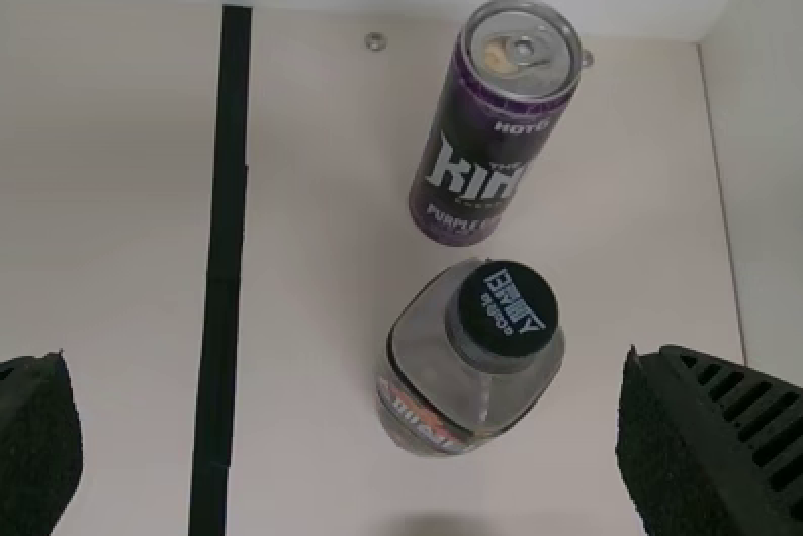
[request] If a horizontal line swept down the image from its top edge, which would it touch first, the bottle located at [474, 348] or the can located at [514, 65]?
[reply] the can
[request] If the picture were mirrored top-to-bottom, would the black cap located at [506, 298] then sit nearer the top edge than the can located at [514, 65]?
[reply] yes
